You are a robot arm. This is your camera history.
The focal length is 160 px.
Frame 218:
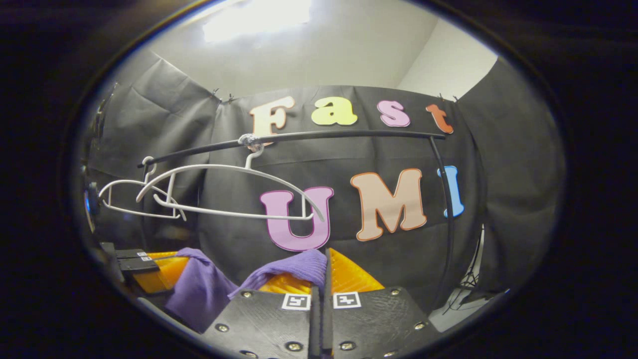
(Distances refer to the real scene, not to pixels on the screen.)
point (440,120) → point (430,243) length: 879 mm.
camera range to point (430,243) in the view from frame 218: 541 mm.
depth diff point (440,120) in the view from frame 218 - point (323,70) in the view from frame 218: -845 mm.
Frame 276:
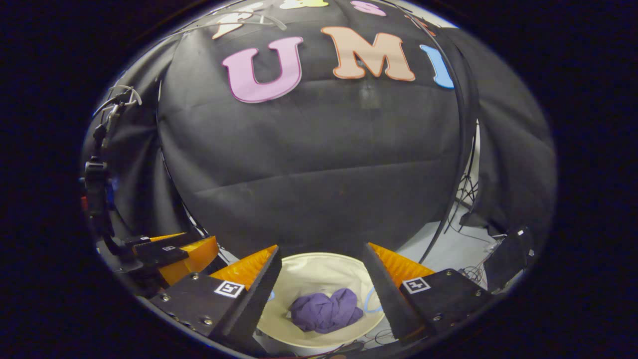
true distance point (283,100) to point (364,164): 368 mm.
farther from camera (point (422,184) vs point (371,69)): Point (422,184).
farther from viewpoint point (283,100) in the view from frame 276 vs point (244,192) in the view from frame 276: Point (244,192) in the view from frame 276.
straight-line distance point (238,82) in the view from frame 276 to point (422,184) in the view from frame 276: 857 mm.
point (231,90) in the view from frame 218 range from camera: 1597 mm.
